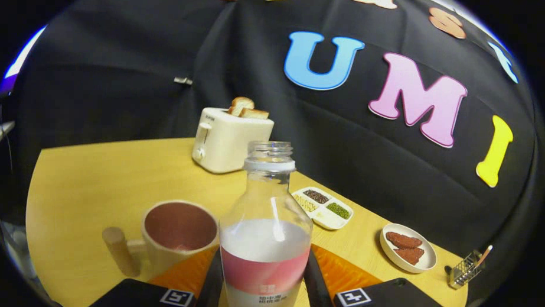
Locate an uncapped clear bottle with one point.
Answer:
(266, 237)

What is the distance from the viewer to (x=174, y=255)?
0.390 feet

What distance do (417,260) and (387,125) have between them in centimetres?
49.6

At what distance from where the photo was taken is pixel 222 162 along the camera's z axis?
48.6 cm

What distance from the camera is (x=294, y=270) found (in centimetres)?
9.4

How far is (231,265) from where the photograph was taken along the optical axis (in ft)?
0.31

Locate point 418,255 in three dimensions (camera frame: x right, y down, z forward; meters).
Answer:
(0.319, 0.241, 0.267)

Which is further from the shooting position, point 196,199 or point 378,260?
point 196,199

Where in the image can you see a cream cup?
[179, 236]

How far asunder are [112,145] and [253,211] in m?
0.73

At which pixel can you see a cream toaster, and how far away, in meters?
(227, 138), 0.460 meters

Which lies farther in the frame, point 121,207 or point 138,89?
point 138,89

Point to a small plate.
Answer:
(408, 248)

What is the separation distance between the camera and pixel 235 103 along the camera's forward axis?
1.810 feet

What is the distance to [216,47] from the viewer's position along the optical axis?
3.162 feet

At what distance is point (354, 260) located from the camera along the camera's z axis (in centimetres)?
25.2

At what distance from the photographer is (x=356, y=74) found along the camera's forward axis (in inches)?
24.40

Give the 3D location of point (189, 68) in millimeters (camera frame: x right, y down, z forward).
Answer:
(-478, -583, 959)

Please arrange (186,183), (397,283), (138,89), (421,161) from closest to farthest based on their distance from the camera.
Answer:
(397,283), (186,183), (421,161), (138,89)

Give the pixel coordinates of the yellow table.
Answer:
[85,196]

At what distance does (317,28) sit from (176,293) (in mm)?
974

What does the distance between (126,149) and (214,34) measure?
0.93 m

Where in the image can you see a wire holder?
(467, 271)
